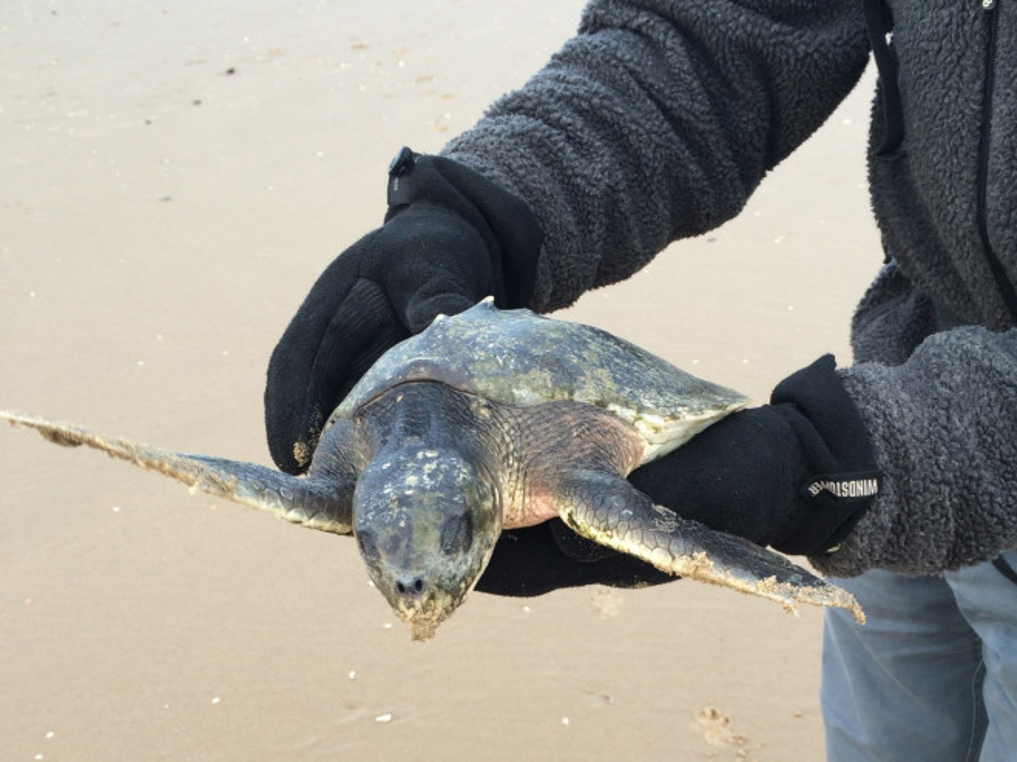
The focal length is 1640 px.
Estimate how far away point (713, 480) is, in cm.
93.4
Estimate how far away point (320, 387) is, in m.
1.06
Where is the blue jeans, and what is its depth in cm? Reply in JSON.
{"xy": [976, 667], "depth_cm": 120.3}
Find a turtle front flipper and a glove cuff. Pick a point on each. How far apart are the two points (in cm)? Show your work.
Turtle front flipper: at (687, 545), depth ≈ 88.7 cm
Glove cuff: at (826, 461), depth ≈ 91.5 cm
Gap in the image plane ≈ 9.0 cm
Depth gap = 91.5 - 88.7 = 2.8 cm
Distance = sqrt(gap in the image plane^2 + depth gap^2) = sqrt(9.0^2 + 2.8^2) = 9.4 cm
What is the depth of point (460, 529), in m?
0.90
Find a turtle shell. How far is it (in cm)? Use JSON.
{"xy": [550, 372], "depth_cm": 99.5}
